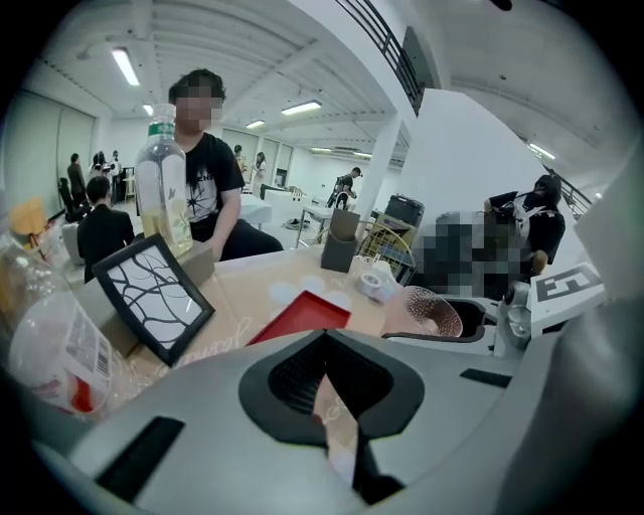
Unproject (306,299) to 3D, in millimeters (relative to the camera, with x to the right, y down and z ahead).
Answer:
(-33, 83, 288)

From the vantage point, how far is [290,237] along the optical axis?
2.846m

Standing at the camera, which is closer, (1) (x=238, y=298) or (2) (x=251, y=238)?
(1) (x=238, y=298)

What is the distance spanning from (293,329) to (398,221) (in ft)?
6.853

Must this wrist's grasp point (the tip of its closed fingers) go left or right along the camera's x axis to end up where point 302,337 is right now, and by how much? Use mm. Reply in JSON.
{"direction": "left", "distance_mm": 21}

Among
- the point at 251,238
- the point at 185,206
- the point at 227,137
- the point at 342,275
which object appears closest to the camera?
the point at 185,206

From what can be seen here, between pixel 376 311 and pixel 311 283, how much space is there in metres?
0.158

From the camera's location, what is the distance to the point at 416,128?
213.7cm

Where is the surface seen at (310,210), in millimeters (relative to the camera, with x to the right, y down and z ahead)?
(-167, -598, 1927)

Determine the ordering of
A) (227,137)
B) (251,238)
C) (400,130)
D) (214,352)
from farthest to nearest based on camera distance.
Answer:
(227,137) > (400,130) > (251,238) > (214,352)

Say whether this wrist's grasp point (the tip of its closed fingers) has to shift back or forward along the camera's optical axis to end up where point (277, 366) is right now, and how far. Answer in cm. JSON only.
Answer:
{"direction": "back", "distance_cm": 5.2}

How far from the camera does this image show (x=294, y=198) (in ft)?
12.374

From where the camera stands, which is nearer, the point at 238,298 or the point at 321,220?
the point at 238,298

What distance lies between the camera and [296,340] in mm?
84

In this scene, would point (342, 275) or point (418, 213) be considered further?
point (418, 213)

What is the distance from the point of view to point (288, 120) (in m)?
3.307

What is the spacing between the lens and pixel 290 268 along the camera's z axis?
0.374m

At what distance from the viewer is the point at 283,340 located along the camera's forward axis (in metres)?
0.084

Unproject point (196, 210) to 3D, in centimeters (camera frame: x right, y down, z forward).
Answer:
(-52.3, -19.0, 50.8)

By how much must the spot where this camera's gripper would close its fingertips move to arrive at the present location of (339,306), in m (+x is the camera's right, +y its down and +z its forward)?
(0.025, 0.048, 0.190)

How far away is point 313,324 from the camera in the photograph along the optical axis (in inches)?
9.53

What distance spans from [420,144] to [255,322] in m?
3.499

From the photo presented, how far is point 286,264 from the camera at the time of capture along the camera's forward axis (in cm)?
38.6

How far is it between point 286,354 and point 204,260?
27.3 centimetres

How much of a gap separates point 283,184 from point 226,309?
18.441ft

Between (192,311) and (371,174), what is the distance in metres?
2.661

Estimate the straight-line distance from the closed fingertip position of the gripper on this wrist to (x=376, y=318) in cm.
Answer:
22.0
